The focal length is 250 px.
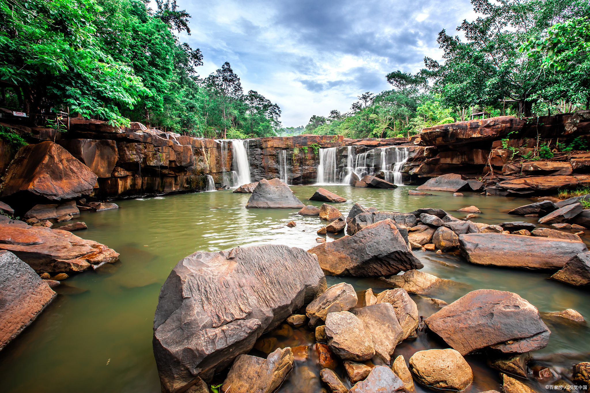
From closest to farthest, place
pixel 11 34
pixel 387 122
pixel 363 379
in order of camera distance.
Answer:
pixel 363 379 → pixel 11 34 → pixel 387 122

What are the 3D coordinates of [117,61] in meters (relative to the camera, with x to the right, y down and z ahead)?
(-8.69, -6.62, 12.12)

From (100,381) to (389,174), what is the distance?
1960cm

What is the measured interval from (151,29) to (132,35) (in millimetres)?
1400

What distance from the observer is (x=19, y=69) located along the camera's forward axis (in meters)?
8.08

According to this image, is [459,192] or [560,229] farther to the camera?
[459,192]

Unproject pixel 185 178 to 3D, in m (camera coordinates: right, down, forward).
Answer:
(-6.86, -1.10, 15.47)

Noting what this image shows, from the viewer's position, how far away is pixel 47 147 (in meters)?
8.45

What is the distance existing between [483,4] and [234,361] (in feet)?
83.7

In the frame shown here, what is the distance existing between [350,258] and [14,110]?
15198 mm

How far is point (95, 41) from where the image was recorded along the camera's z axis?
28.5 feet

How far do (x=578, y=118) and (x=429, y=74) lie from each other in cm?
1818

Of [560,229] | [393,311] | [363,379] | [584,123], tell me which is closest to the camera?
[363,379]

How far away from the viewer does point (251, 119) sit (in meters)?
41.4

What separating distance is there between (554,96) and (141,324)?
20032mm

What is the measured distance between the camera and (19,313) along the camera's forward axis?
261 centimetres

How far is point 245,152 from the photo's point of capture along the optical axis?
21.4m

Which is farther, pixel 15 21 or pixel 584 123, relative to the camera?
pixel 584 123

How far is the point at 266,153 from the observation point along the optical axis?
2184cm

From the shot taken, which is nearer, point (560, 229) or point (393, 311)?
point (393, 311)

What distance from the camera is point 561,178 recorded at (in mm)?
11164

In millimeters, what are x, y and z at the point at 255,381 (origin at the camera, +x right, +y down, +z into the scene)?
(-300, 1394, 1866)

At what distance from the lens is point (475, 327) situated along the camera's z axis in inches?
89.7
